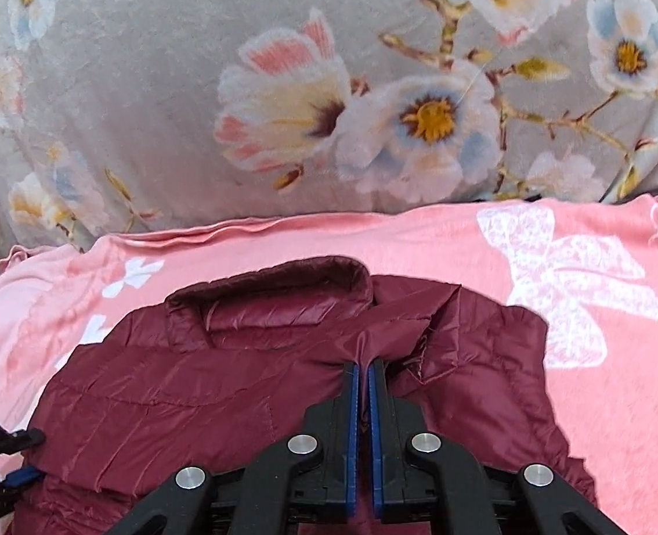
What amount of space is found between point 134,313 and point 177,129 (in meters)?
0.241

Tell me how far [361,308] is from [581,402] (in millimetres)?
204

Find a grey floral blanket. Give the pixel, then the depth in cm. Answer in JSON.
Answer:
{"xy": [362, 68], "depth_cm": 34.9}

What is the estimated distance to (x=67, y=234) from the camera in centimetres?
58.1

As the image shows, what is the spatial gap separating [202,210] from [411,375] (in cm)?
41.0

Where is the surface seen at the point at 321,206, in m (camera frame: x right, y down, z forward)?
(-0.011, -0.085, 0.498)

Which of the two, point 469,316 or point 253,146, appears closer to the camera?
point 469,316

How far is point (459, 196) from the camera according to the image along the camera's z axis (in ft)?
1.578

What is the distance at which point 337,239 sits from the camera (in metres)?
0.468

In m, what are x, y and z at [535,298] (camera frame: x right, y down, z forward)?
(0.207, 0.030, 0.317)

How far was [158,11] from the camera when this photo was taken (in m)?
0.303

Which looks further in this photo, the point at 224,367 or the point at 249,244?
the point at 249,244

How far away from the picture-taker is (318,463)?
0.232ft

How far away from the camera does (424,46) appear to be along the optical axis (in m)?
0.330

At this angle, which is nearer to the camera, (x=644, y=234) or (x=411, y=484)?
(x=411, y=484)

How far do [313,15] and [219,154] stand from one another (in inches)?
8.29

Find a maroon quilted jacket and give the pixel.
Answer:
(223, 382)

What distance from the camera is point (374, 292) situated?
0.332 meters

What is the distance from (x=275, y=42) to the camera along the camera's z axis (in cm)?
32.8
